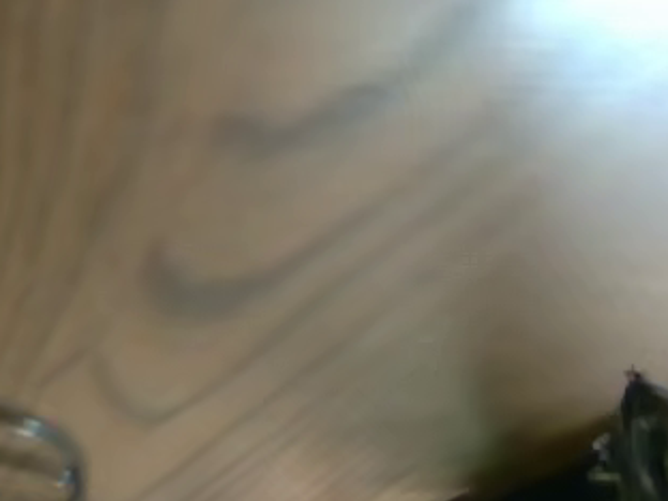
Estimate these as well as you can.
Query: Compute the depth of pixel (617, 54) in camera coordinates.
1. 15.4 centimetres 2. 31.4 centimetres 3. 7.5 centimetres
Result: 1
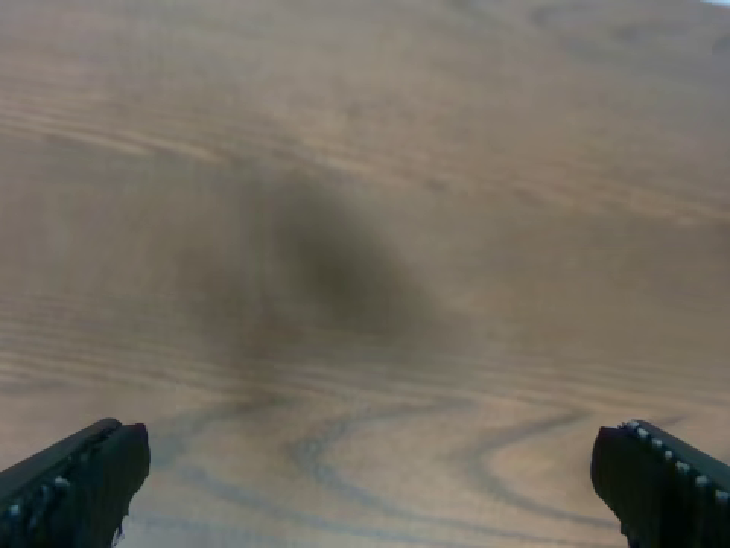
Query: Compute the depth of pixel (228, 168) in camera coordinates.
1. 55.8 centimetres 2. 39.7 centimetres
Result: 2
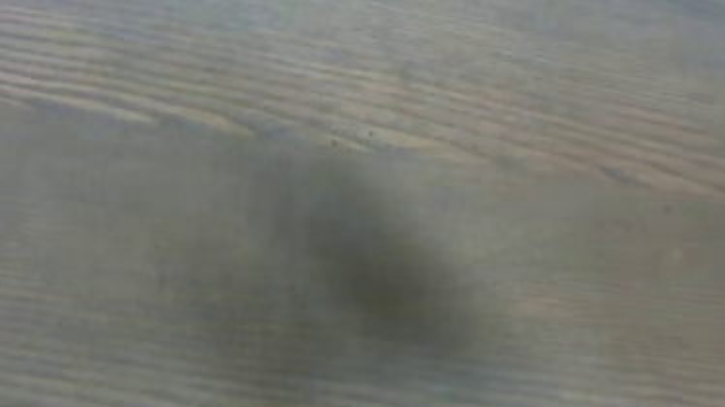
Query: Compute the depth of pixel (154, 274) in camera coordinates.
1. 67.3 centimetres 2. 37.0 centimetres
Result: 2
